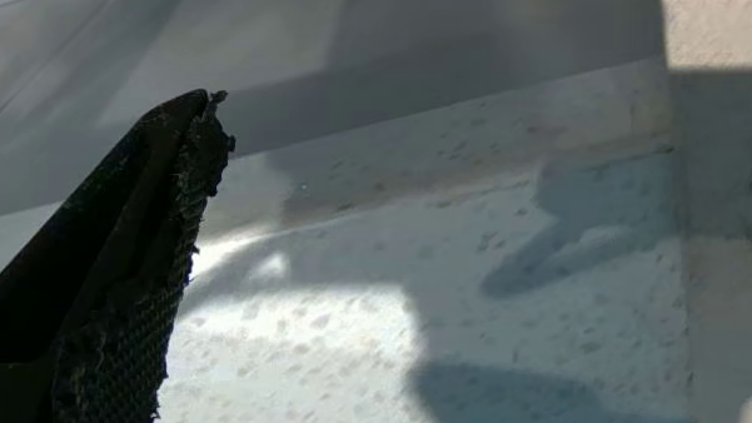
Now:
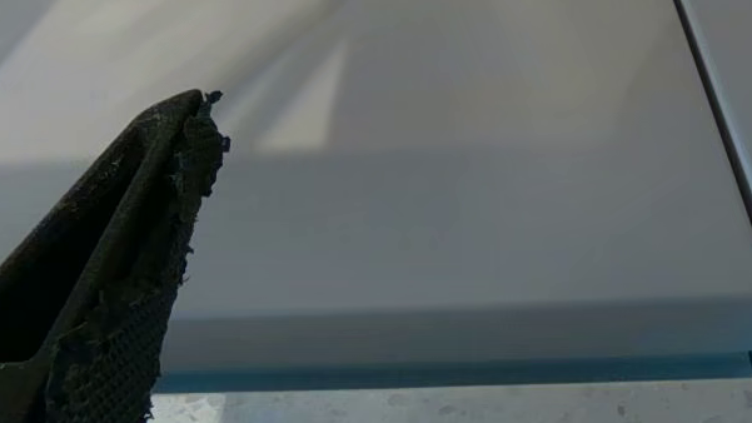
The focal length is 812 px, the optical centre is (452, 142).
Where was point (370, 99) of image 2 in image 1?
[411, 34]
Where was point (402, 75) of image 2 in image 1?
[430, 17]
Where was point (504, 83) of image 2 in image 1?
[505, 6]
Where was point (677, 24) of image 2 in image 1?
out of view
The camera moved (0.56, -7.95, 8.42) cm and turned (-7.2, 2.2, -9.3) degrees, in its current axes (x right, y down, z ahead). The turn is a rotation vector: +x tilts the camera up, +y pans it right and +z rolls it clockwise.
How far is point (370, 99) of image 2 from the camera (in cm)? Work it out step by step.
Same point in image 1: (411, 34)
Lens distortion: small
With the camera's turn undone = (411, 34) rotated by (7.2, -2.2, 9.3) degrees = (405, -80)
Disparity in y = -80 − 99 = -179 px
Pixels from centre = -80 − 142 = -222 px
Depth = (focal length × move down − pixels from centre × move ahead) ÷ disparity = (812 × (-7.95) − (-222) × 8.42) ÷ (-179) = (-6455.4 − (-1869.24)) ÷ (-179) = -4586.16 ÷ (-179) = 25.6 cm
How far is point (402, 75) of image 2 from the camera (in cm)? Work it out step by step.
Same point in image 1: (430, 17)
Lens distortion: small
With the camera's turn undone = (430, 17) rotated by (7.2, -2.2, 9.3) degrees = (427, -94)
Disparity in y = -94 − 75 = -169 px
Pixels from centre = -94 − 142 = -236 px
Depth = (focal length × move down − pixels from centre × move ahead) ÷ disparity = (812 × (-7.95) − (-236) × 8.42) ÷ (-169) = (-6455.4 − (-1987.12)) ÷ (-169) = -4468.28 ÷ (-169) = 26.4 cm
